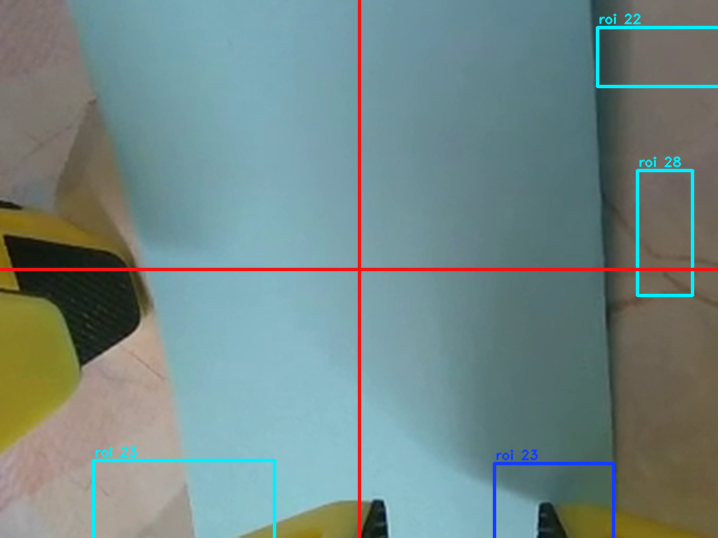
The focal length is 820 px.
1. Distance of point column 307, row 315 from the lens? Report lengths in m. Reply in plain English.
The estimated depth of point column 307, row 315 from the camera is 0.115 metres.
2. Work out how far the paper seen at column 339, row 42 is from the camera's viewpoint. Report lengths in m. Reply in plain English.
The paper seen at column 339, row 42 is at a depth of 0.086 metres.
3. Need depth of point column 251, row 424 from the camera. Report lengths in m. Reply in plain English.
From the lens, point column 251, row 424 is about 0.144 metres away.
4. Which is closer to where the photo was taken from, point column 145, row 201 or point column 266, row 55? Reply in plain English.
Between point column 145, row 201 and point column 266, row 55, the one closer to the camera is point column 266, row 55.
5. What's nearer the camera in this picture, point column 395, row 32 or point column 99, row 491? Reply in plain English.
Of point column 395, row 32 and point column 99, row 491, nearest the camera position is point column 395, row 32.
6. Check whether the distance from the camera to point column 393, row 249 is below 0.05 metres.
No
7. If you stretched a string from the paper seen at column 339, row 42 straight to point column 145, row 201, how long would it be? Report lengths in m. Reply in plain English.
distance from the paper seen at column 339, row 42 to point column 145, row 201 is roughly 0.064 metres
